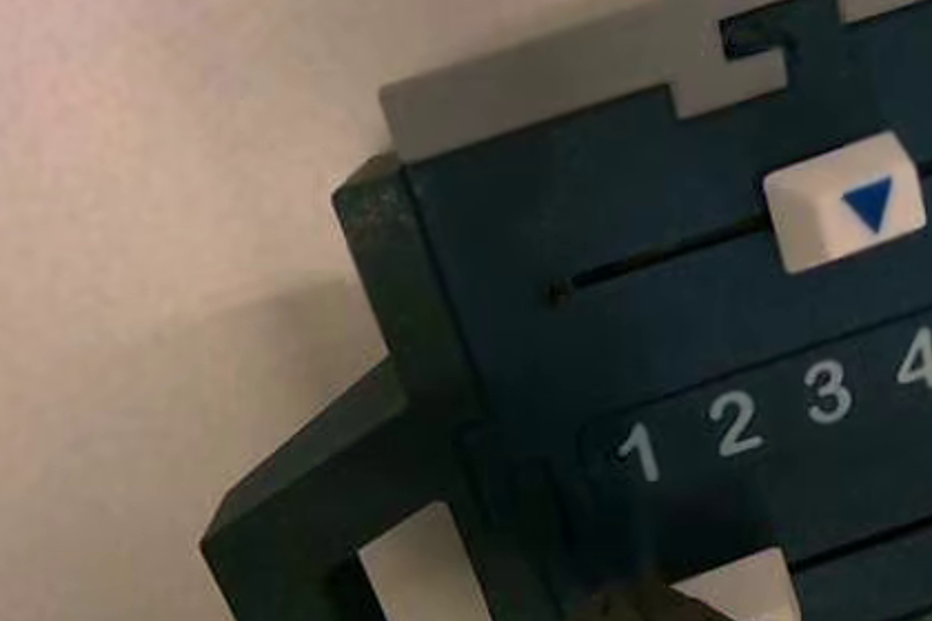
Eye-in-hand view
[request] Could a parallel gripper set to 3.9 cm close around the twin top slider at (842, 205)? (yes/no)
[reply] Yes
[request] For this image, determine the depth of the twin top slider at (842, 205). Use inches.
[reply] 4.7 in
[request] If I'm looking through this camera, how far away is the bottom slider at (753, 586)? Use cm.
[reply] 14.6 cm
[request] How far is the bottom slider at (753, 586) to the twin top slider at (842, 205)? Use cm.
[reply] 5.8 cm
